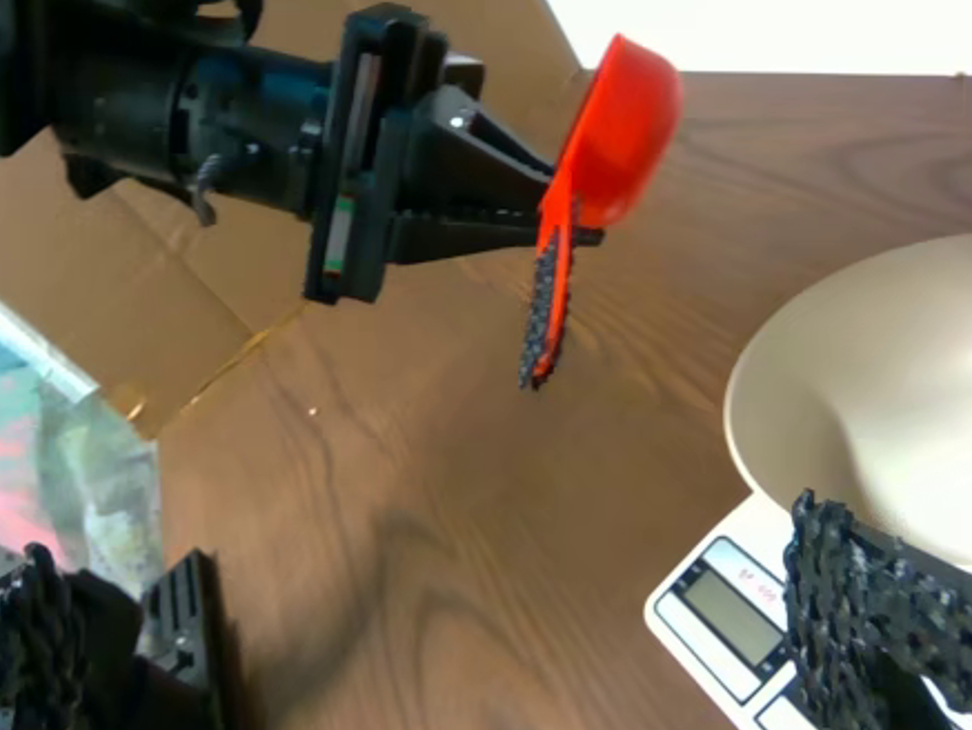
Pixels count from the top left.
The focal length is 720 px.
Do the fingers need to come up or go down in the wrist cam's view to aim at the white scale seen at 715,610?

Judging by the wrist camera, the tool tip reaches alignment with the white scale by moving down.

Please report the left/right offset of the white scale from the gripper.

Relative to the jaws, the side-to-side position of the white scale is 6.0 inches to the right.

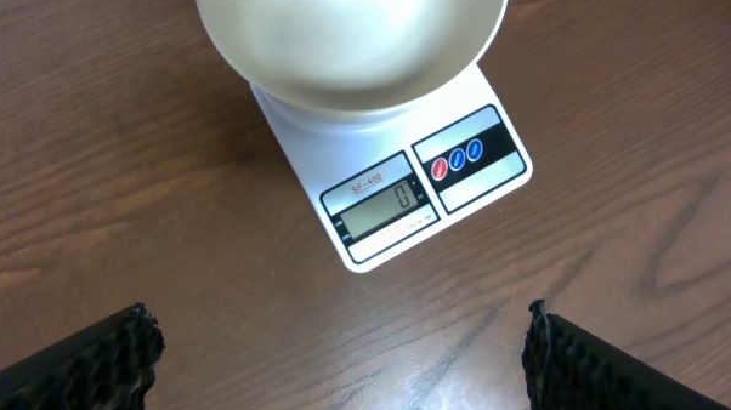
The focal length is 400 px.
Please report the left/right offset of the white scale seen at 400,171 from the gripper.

Relative to the jaws, the side-to-side position of the white scale is 1.5 inches to the right.

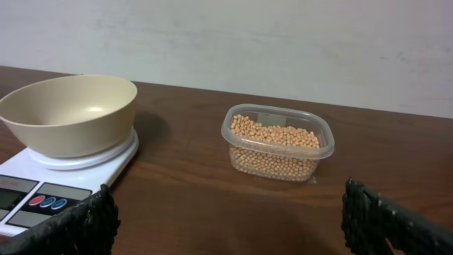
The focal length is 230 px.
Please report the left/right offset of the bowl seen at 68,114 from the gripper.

Relative to the jaws, the side-to-side position of the bowl seen at 68,114 is 10.2 inches to the left.

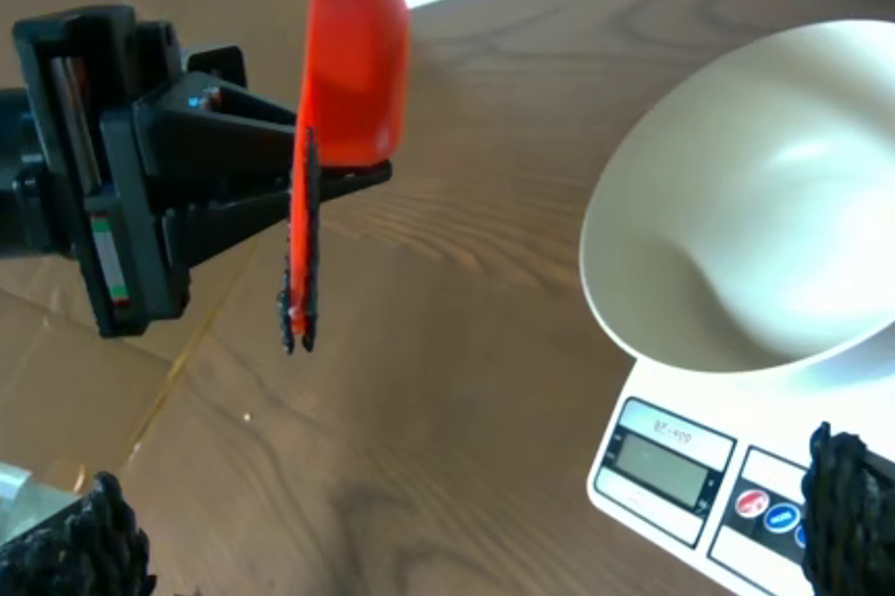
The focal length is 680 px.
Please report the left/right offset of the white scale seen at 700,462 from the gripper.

Relative to the jaws, the side-to-side position of the white scale is 4.7 inches to the right.

